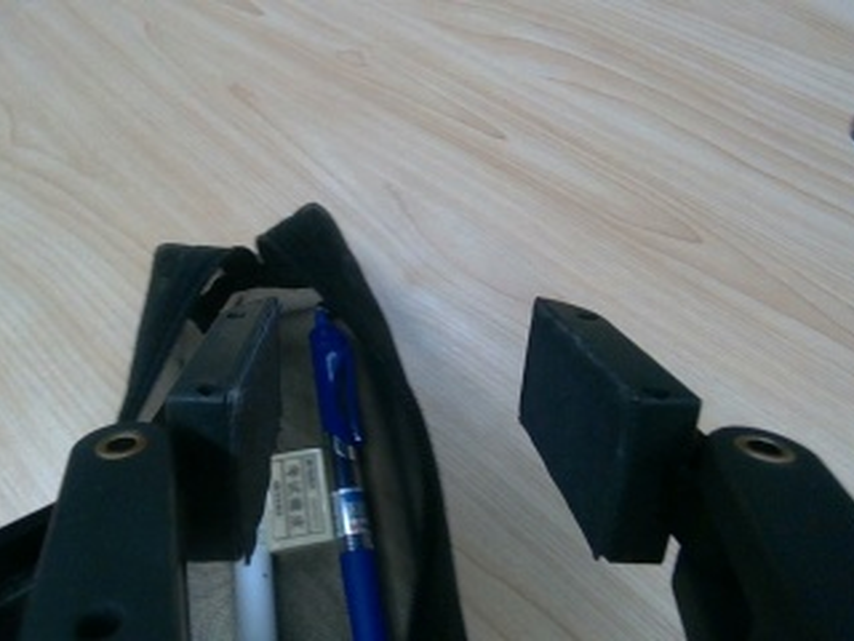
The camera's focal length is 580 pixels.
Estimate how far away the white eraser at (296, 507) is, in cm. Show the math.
Physical size ~ 3.3 cm
Opposite edges: (289, 451), (302, 547)
Size in the image = sqrt((302 - 289)**2 + (547 - 451)**2) = 97 px
Distance from the camera = focal length * physical size / size in the image = 580 * 3.3 / 97 = 19.7 cm
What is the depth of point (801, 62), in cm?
28.0
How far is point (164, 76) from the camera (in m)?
0.336
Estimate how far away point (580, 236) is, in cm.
25.0
